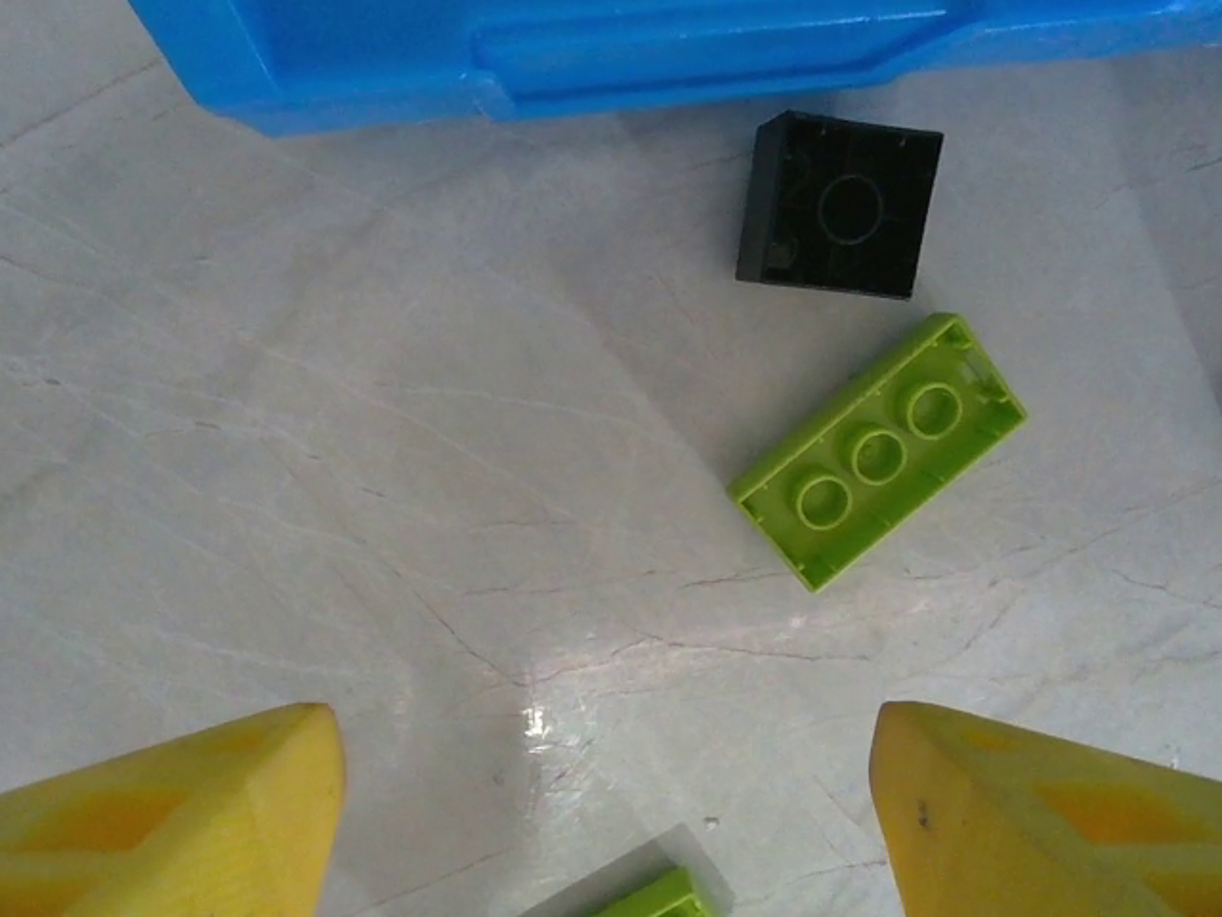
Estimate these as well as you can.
Along whichever side is longest, how long is the lime-green lego at x=930, y=405 (cm)? Answer: Somewhere around 6.3 centimeters.
Determine the physical width of the lime-green lego at x=930, y=405. Measure in cm. Answer: About 3.2 centimeters.
The lime-green lego at x=930, y=405 or the blue tray, farther from camera? Answer: The lime-green lego lies farther out.
